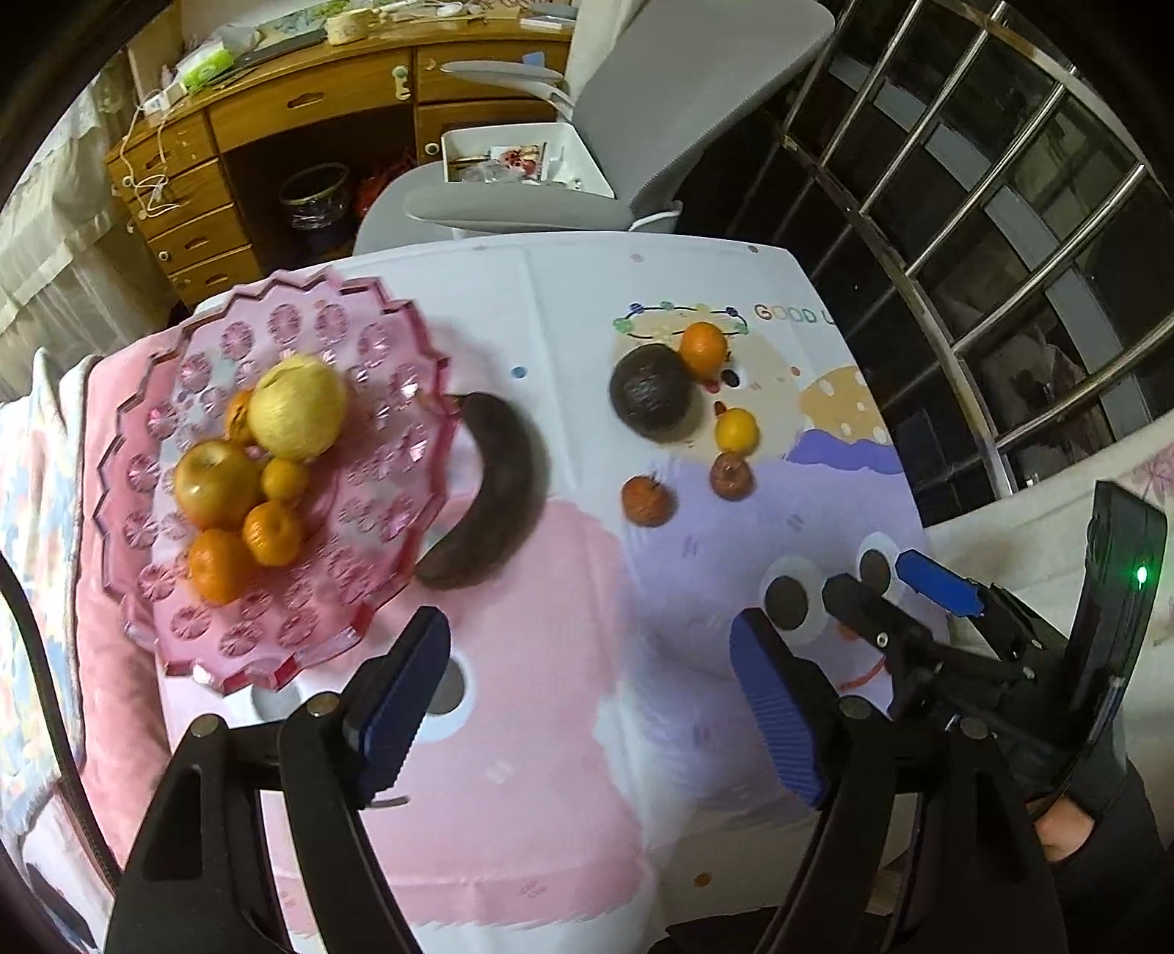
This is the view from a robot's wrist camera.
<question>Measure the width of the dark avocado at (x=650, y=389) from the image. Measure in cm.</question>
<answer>Close to 5.7 cm.</answer>
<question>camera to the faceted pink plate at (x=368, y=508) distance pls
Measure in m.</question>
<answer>Somewhere near 0.256 m.</answer>
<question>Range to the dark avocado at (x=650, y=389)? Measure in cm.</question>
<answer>The camera is 28.2 cm from the dark avocado at (x=650, y=389).</answer>
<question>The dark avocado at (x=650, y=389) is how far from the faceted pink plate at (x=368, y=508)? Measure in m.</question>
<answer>They're about 0.192 m apart.</answer>
